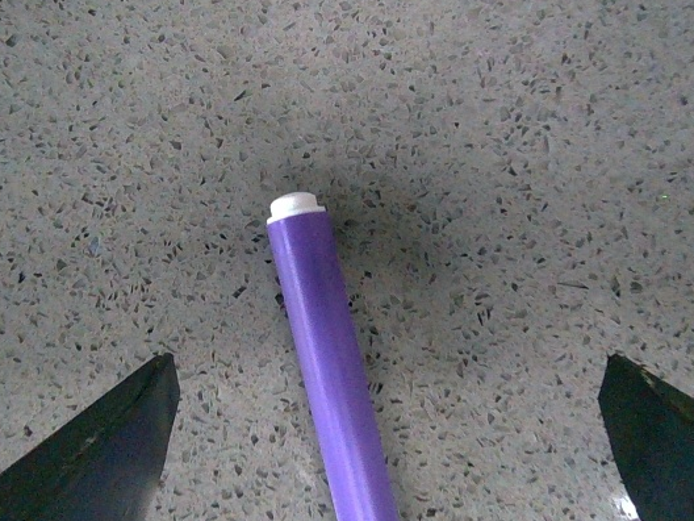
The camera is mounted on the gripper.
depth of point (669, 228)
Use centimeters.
14.5 cm.
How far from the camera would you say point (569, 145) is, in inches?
5.7 in.
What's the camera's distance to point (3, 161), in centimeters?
14.3 cm.
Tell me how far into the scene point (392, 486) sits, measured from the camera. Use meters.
0.140 m.
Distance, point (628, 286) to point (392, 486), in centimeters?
8.4 cm.
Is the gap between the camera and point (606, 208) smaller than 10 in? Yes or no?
Yes.
